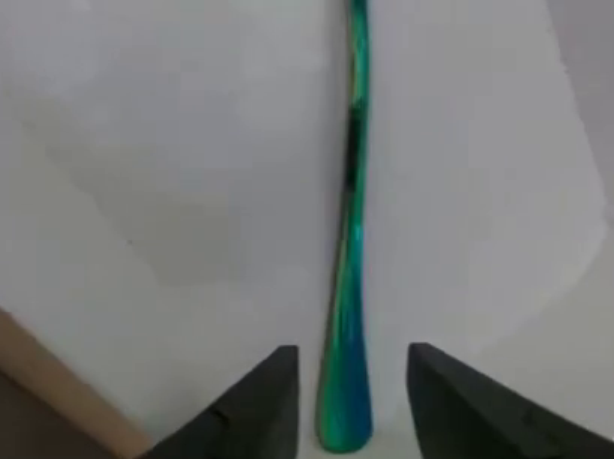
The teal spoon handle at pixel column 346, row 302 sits 35 mm from the gripper's fingertips.
